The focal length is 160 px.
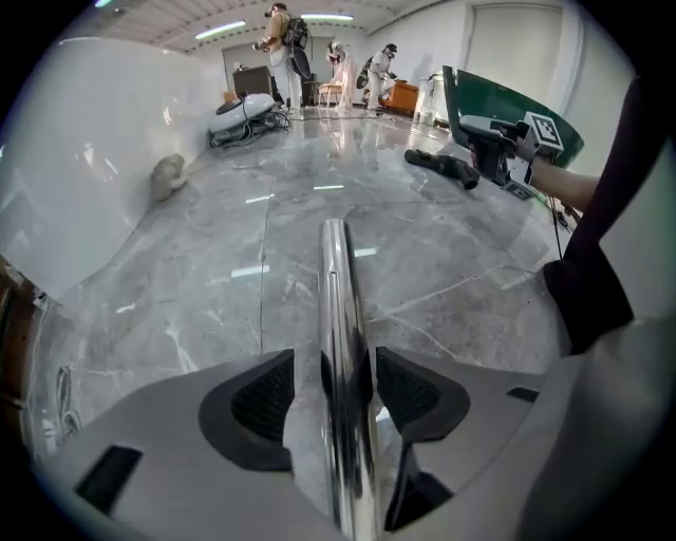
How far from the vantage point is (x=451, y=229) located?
0.764 feet

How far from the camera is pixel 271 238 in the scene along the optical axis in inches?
8.12

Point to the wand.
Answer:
(336, 308)

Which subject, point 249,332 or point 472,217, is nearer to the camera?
point 249,332

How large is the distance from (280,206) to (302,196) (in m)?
0.047

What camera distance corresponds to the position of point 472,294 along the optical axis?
0.166 meters

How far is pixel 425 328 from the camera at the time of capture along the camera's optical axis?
5.71 inches

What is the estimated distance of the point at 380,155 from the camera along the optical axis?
418 mm

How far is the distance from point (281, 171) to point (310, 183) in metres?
0.106

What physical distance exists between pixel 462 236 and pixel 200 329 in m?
0.387

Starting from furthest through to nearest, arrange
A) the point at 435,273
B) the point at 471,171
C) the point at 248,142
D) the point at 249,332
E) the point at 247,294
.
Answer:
1. the point at 248,142
2. the point at 471,171
3. the point at 435,273
4. the point at 247,294
5. the point at 249,332

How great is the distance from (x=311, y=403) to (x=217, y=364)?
9.5 cm

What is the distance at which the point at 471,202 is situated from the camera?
29.8 cm

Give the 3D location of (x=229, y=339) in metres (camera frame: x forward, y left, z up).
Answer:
(0.132, 0.103, -0.064)

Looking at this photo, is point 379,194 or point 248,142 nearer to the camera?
point 379,194

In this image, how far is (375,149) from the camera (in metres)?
0.455

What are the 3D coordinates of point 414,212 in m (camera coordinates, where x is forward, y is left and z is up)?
(0.251, -0.136, 0.105)

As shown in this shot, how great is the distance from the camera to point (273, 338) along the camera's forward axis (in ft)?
0.448
